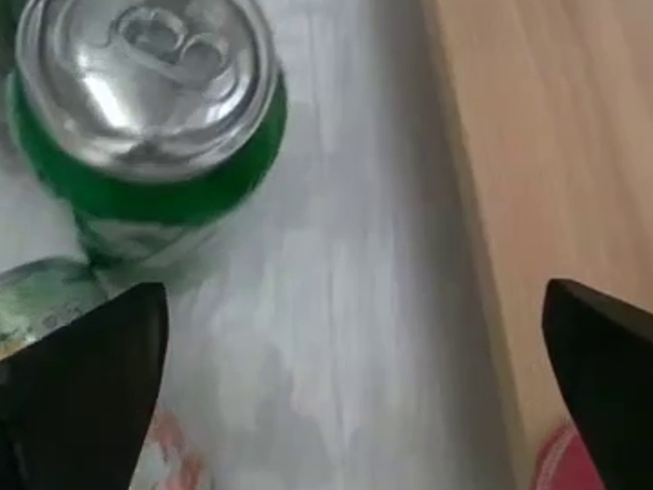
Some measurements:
Find the depth of the spot at pixel [8, 0]. (Unit: meters) 0.131
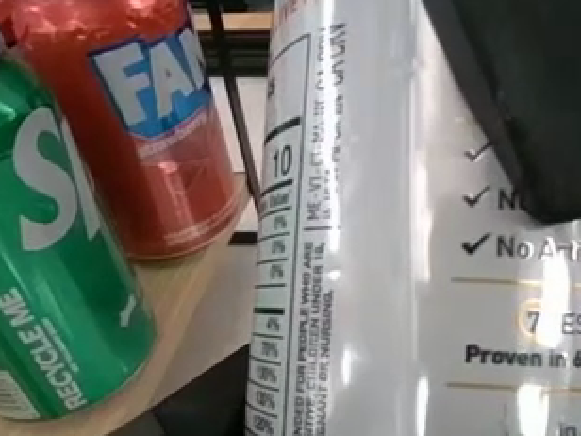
Find the depth of the spot at pixel [361, 368]. (Unit: meters) 0.063
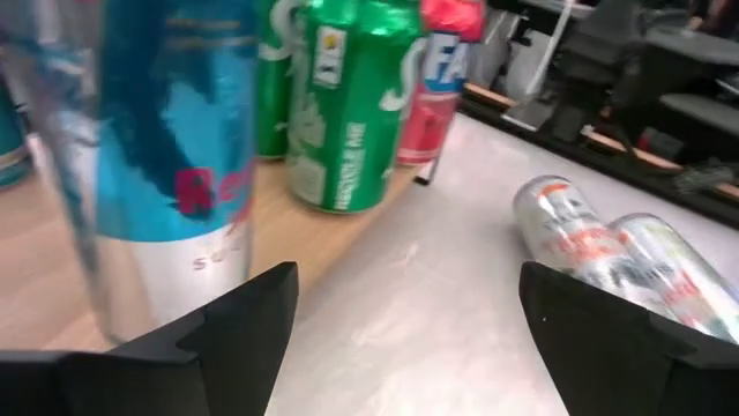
Find the depth of the spot at pixel [539, 52]. (Unit: meters) 0.920
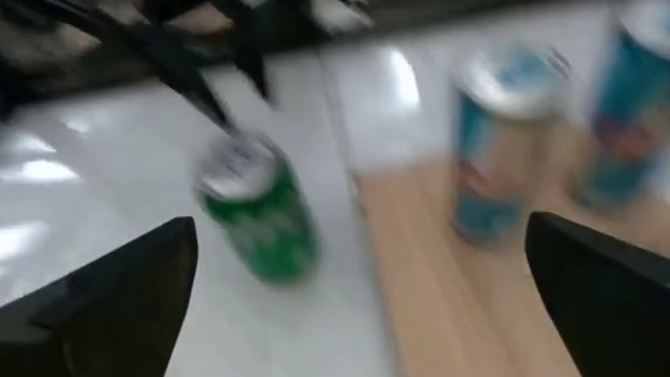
Find the depth of the spot at pixel [669, 66]. (Unit: meters) 0.215
